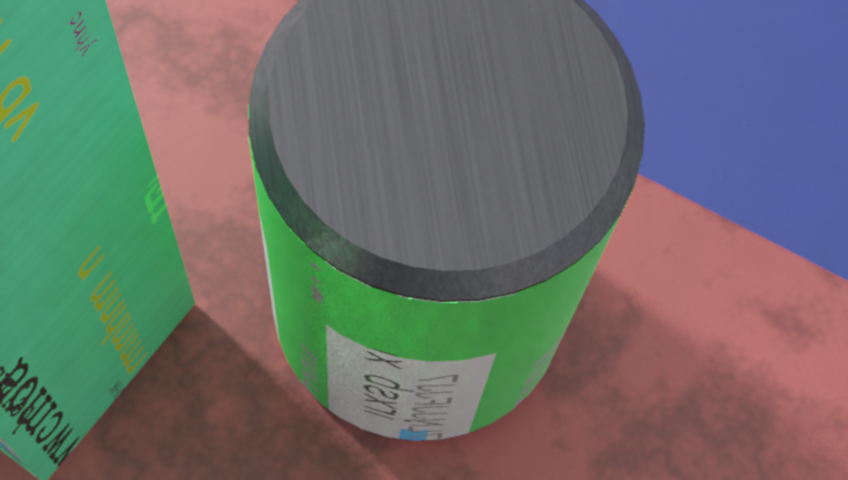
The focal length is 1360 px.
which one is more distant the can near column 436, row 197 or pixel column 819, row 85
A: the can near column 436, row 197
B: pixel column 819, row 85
B
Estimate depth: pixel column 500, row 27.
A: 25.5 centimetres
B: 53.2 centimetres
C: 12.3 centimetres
A
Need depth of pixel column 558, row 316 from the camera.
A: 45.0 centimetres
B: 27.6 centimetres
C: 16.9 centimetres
B
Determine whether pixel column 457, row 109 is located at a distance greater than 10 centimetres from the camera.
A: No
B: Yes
B
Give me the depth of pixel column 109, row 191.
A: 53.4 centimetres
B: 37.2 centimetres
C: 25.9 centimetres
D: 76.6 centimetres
C
